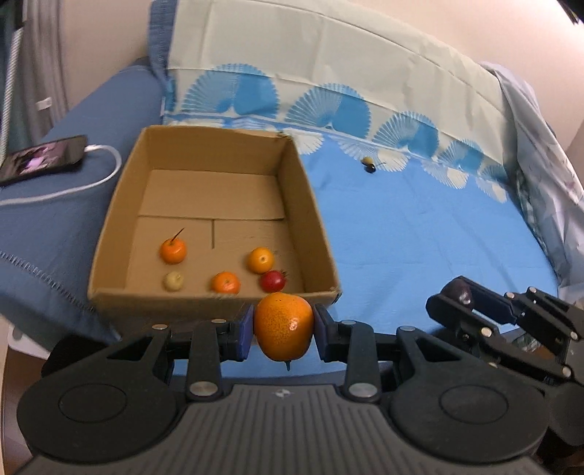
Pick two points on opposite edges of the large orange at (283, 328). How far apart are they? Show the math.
True span ~ 3.5 cm
Opposite edges: (283, 292), (283, 361)
Span in pixels = 361 - 292 = 69 px
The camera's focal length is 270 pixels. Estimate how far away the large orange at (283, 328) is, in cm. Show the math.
Depth = focal length * true span / span in pixels = 270 * 3.5 / 69 = 13.7 cm
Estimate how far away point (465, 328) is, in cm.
13.4
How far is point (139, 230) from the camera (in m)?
0.40
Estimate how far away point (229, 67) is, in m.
0.60
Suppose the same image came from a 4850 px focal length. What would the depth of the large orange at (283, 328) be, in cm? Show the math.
Depth = focal length * true span / span in pixels = 4850 * 3.5 / 69 = 246.0 cm
